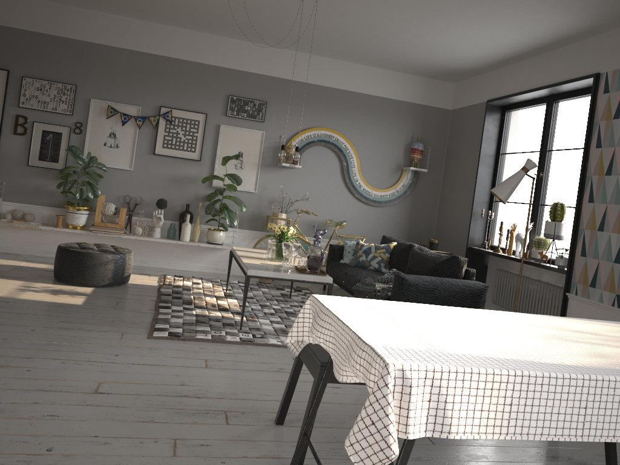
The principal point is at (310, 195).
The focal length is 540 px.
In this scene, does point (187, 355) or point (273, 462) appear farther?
point (187, 355)

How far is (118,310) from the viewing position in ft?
14.6

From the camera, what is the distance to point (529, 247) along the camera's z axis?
5.84 meters

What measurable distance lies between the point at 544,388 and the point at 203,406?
1890 millimetres

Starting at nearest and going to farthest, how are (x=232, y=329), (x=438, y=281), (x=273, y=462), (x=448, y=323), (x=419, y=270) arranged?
(x=448, y=323)
(x=273, y=462)
(x=232, y=329)
(x=438, y=281)
(x=419, y=270)

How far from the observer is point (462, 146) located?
23.4 feet

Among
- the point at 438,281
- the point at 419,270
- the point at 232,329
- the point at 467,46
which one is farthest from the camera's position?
the point at 467,46

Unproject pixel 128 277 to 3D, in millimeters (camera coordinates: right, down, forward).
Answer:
(-1839, 822, 5432)

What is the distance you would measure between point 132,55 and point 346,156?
2.99 metres

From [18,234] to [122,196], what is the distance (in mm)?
1252

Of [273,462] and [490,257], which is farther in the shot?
[490,257]

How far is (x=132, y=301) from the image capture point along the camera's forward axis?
4.81 meters

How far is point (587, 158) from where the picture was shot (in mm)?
4885

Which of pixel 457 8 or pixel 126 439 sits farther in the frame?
pixel 457 8

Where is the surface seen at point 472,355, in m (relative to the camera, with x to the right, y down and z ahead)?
(0.46, 0.45, 1.52)

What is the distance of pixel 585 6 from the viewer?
4381 mm

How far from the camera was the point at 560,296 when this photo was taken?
17.2ft

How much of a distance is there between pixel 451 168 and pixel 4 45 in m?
5.78

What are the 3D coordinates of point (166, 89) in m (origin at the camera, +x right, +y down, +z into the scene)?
(-1.79, -1.32, 6.67)

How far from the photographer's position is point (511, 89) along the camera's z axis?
6211 mm

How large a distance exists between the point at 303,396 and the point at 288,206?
13.5 feet

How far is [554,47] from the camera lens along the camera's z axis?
18.0 ft

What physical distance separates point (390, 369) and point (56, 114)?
20.2 feet
